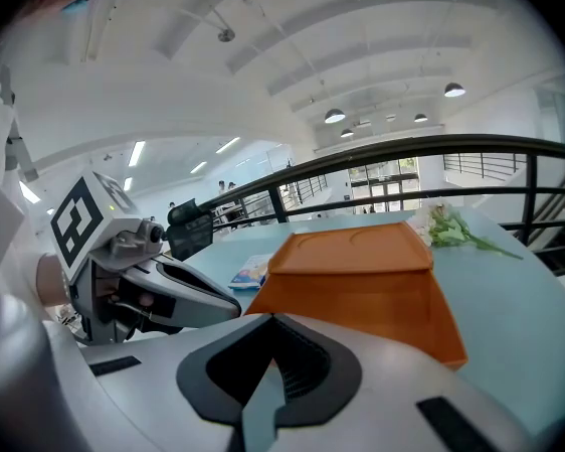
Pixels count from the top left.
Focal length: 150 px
The point at (290, 105) has a depth from the camera of 3.663 m.
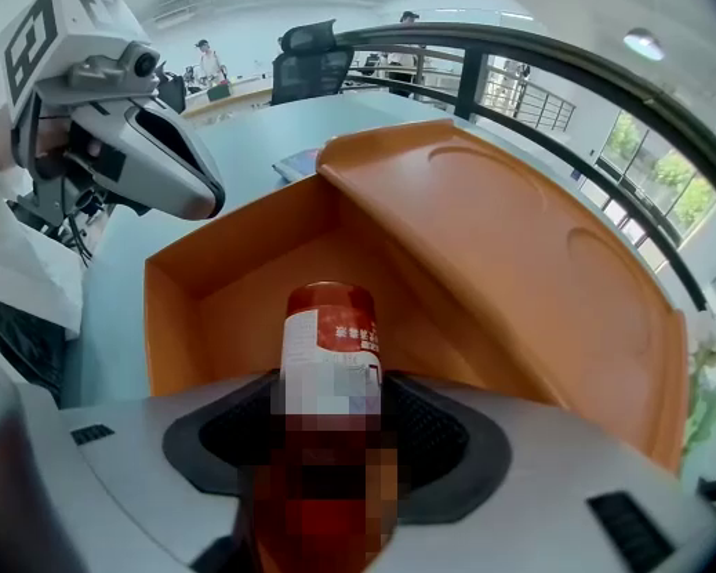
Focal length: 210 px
The point at (280, 193) has a depth from the camera of 0.116 m.
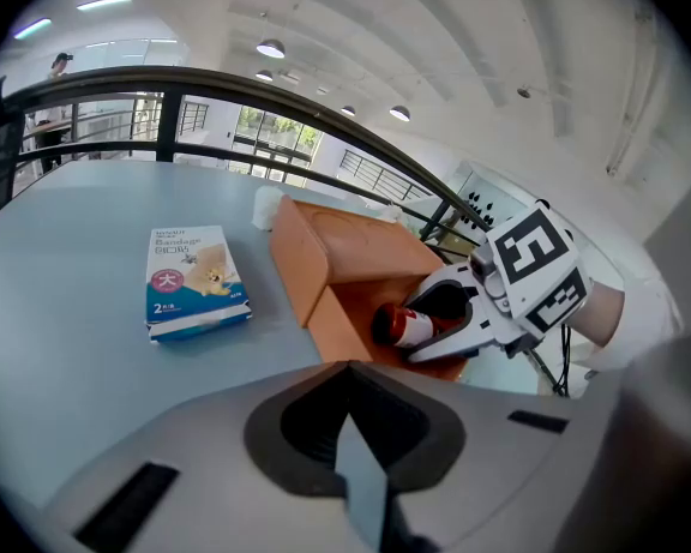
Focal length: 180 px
The point at (371, 232) has a depth from the camera of 0.265 m.
